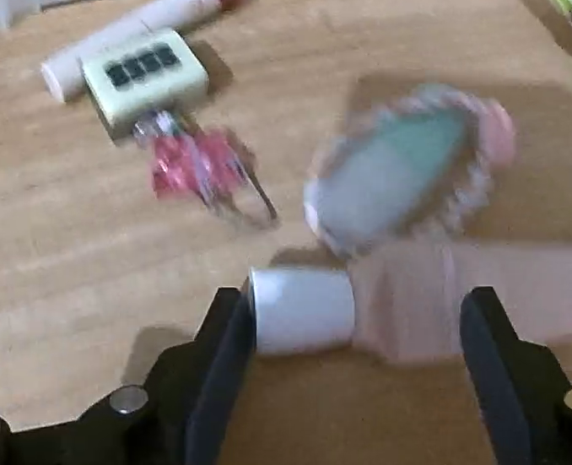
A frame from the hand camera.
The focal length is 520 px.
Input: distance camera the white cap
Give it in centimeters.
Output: 12.5 centimetres.
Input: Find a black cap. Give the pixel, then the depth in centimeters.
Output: No black cap in view.
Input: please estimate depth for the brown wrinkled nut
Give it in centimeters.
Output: Brown wrinkled nut not found.
